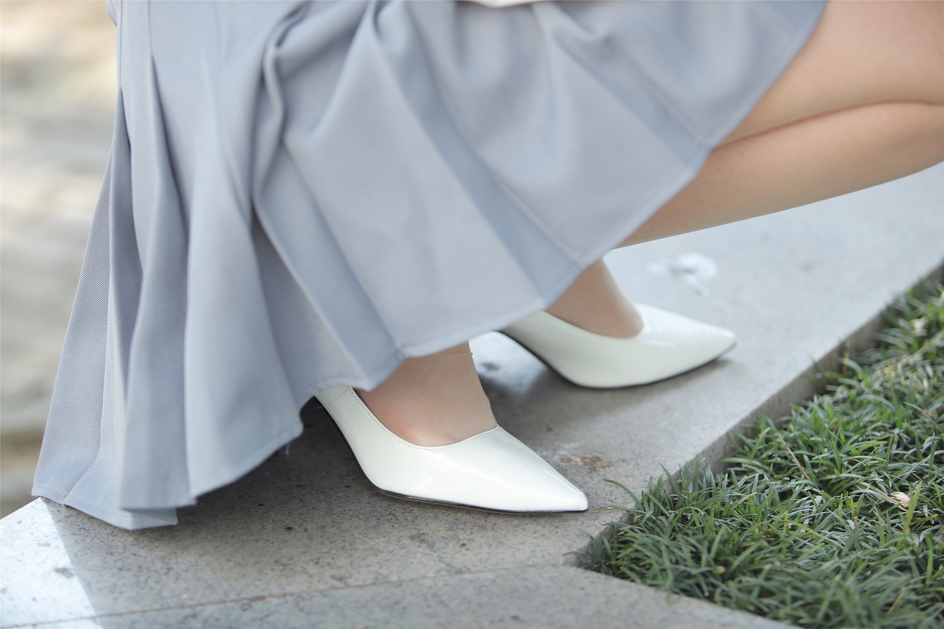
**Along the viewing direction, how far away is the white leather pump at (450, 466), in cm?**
78.2 cm

